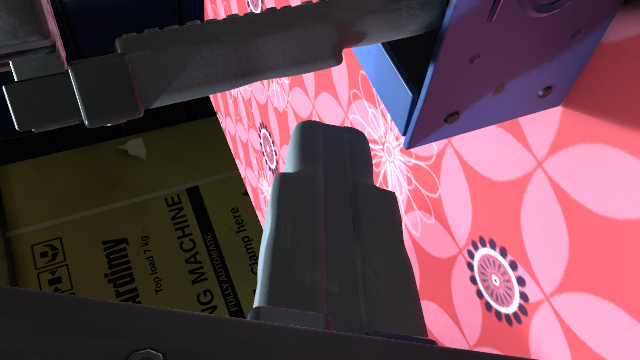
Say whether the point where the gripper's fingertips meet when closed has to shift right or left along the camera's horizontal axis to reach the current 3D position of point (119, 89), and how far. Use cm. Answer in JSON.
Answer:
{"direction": "left", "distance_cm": 3.9}

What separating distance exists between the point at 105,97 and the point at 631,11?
12.9 cm

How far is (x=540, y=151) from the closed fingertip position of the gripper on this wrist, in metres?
0.081

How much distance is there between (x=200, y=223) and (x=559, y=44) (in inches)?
47.66

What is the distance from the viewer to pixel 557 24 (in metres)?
0.139

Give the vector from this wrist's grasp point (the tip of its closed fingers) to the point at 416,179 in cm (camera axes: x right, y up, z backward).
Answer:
(4.6, -0.7, -11.8)

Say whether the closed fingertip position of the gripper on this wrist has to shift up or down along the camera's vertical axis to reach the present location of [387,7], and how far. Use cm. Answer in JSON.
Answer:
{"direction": "up", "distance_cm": 3.2}

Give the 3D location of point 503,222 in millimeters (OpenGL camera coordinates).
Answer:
(72, -17, -216)

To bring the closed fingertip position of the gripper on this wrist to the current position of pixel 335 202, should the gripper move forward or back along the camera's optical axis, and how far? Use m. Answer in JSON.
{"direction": "back", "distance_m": 0.037}

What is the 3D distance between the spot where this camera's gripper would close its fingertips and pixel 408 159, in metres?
0.127

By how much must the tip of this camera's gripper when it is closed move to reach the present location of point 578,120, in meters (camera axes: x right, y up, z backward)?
(0.077, 0.011, -0.015)

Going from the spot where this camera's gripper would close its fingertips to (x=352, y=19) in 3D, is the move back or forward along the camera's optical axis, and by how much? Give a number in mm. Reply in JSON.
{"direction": "back", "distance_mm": 31}

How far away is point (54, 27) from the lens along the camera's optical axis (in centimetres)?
11.3

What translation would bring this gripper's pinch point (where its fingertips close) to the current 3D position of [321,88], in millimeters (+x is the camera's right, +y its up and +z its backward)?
(0, 52, -201)

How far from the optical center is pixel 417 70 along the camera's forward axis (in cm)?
16.5

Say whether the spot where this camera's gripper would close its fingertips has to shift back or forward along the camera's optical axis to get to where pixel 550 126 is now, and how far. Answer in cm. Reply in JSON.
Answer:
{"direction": "forward", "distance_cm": 2.7}

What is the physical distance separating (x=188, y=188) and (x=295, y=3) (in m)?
1.040

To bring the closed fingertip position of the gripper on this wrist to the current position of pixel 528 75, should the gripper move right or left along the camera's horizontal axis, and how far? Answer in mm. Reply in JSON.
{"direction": "right", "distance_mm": 55}

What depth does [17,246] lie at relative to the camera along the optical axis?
1.205 m

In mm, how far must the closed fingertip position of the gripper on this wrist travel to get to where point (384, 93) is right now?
25
